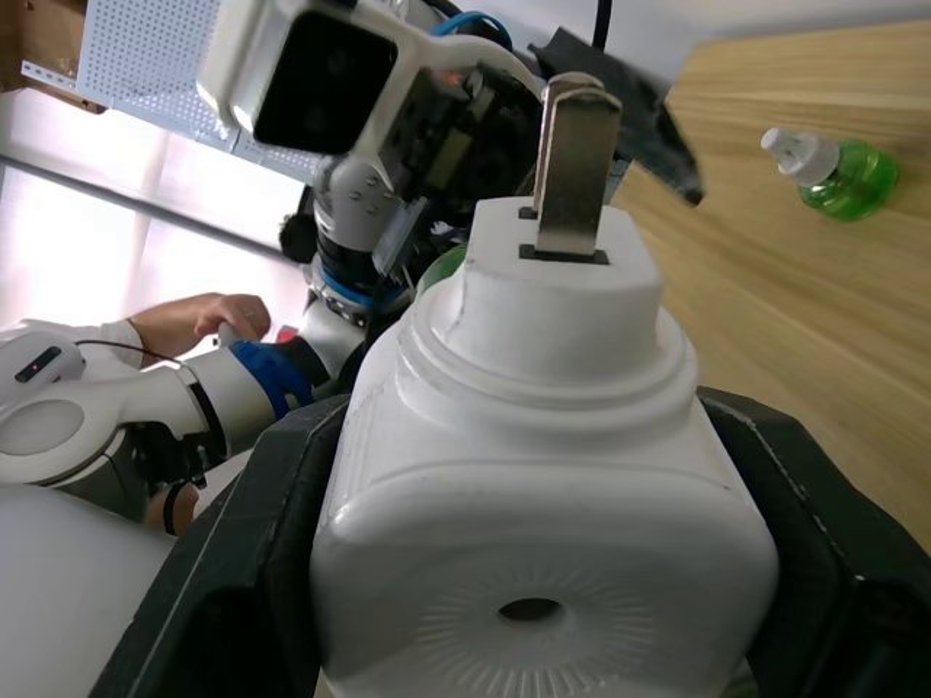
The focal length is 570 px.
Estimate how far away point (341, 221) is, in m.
0.305
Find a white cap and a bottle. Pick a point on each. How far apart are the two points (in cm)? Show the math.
White cap: pixel (806, 156), depth ≈ 33.0 cm
Bottle: pixel (845, 178), depth ≈ 33.5 cm
Difference across the image ≈ 2.9 cm
Depth difference = 33.5 - 33.0 = 0.5 cm
Straight-line distance = √(difference across the image² + depth difference²) = √(2.9² + 0.5²) = 2.9 cm
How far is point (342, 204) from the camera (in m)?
0.296
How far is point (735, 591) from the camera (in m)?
0.064
